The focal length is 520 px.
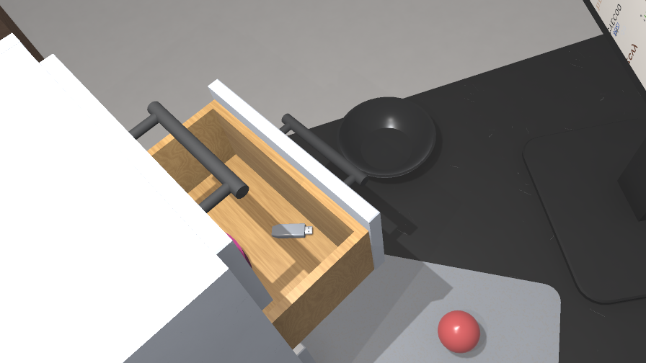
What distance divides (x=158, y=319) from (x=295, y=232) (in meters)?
0.263

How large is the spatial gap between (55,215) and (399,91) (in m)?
1.556

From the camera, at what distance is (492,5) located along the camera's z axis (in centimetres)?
189.1

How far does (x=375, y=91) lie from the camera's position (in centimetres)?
175.8

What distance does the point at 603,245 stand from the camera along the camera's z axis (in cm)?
57.7

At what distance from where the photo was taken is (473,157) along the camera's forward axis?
2.197 ft

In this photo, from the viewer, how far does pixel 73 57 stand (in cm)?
206.1

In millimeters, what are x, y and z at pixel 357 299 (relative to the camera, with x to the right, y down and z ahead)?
(40, 134, 592)

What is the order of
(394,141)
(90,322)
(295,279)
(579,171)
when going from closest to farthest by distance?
(90,322), (295,279), (579,171), (394,141)

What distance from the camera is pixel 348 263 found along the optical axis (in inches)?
16.39

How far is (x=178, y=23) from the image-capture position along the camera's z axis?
2081 mm

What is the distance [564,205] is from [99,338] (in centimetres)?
53.7

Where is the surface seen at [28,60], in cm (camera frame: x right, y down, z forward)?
(-19.2, -7.9, 34.0)

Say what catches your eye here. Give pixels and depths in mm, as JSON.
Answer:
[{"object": "ball", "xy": [458, 331], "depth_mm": 518}, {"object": "bowl", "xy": [386, 137], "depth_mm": 700}, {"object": "plug", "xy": [291, 230], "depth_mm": 495}]

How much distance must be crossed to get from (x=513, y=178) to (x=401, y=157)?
14.1 cm

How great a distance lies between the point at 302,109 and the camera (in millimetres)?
1761

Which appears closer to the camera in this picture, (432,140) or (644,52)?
(644,52)

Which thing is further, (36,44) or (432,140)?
(36,44)
